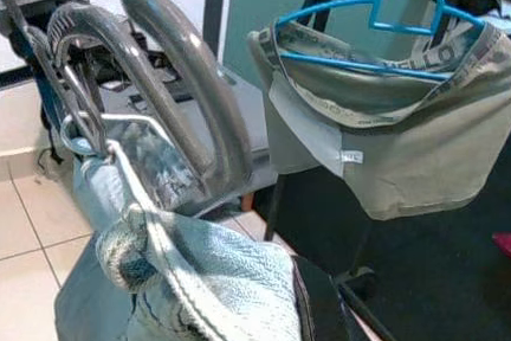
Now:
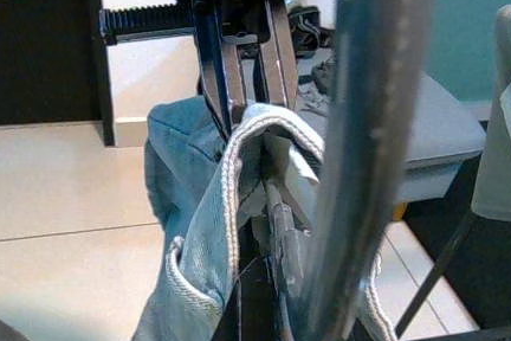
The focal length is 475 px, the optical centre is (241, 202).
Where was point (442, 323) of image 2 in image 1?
hidden
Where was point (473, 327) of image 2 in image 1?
hidden
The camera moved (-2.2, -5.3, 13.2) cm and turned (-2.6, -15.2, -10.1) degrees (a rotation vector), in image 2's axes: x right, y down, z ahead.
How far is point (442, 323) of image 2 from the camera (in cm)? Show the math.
Same point in image 1: hidden, so can't triangulate
Depth: about 107.0 cm
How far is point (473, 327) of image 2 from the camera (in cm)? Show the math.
Same point in image 1: hidden, so can't triangulate
Depth: about 107.4 cm
